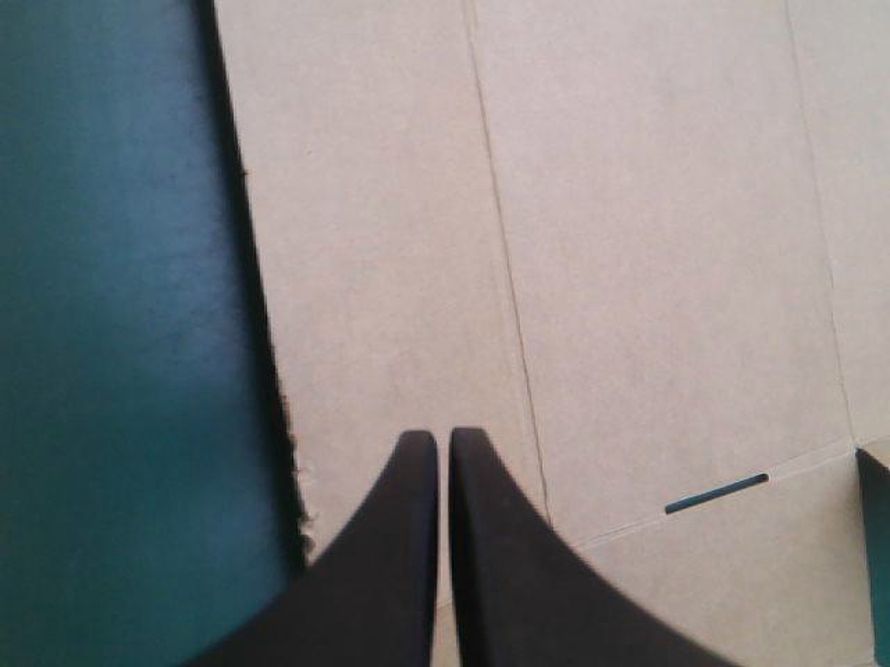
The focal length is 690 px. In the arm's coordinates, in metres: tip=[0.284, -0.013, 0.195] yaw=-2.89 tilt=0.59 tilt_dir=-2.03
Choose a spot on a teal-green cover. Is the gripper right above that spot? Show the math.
Teal-green cover: pixel (149, 503)
Where the gripper would land: (300, 419)
Gap right in the image ≈ -0.047 m
Gap up in the image ≈ -0.022 m
Image right, in the arm's axes = (cos(yaw), sin(yaw)) = (cos(-2.89), sin(-2.89)) = (-0.969, -0.249)
Image up, in the arm's axes = (-sin(yaw), cos(yaw)) = (0.249, -0.969)
Move = gap right × image right + gap up × image up = -0.047 × (-0.969, -0.249) + (-0.022) × (0.249, -0.969) = (0.040, 0.033) m
New position = tip + move = (0.284, -0.013) + (0.040, 0.033) = (0.324, 0.020) m
Length of the move = √(0.040² + 0.033²) = 0.052 m
Lined up (within 0.02 m)? 0.052 ≥ 0.02, so no
